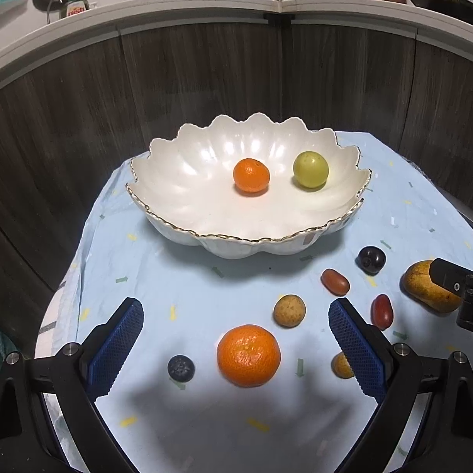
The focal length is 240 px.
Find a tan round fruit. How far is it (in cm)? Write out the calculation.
Pixel: (289, 311)
Edges: (281, 327), (297, 295)
Span in pixels = √((297 − 281)² + (327 − 295)²) = 36 px
Real span ≈ 2.8 cm
Depth = focal length × real span / span in pixels = 240 × 2.8 / 36 = 18.7 cm
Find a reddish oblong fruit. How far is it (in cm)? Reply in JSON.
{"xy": [335, 281], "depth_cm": 19.7}
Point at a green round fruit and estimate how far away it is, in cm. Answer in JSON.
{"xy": [310, 170], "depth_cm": 27.8}
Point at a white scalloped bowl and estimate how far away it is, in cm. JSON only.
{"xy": [200, 218], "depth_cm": 27.5}
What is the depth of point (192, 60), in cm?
42.0
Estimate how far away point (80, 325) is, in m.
0.183
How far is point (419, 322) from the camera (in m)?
0.162
